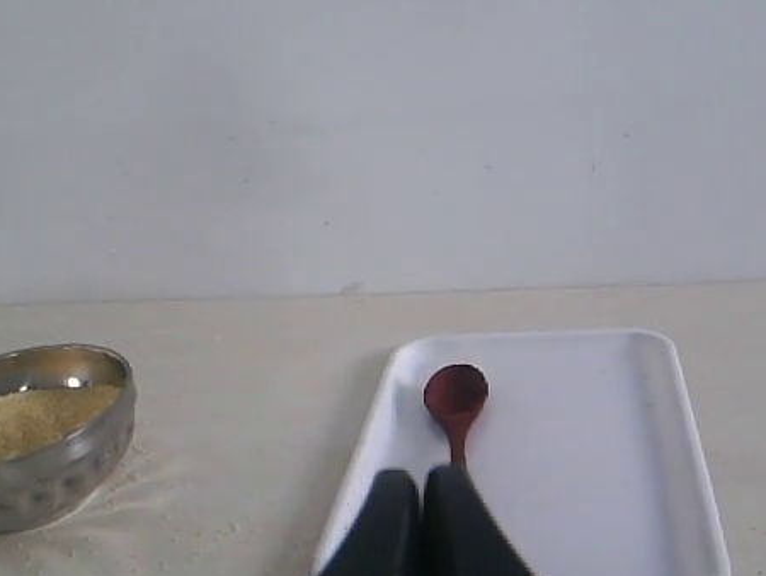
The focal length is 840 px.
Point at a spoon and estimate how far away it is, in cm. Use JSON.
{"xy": [457, 391], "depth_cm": 54.1}
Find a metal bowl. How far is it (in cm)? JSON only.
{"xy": [17, 493], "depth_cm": 44.0}
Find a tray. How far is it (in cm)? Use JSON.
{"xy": [586, 459], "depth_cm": 48.4}
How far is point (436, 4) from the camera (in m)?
0.592
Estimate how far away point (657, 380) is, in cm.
54.5
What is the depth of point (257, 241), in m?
0.719
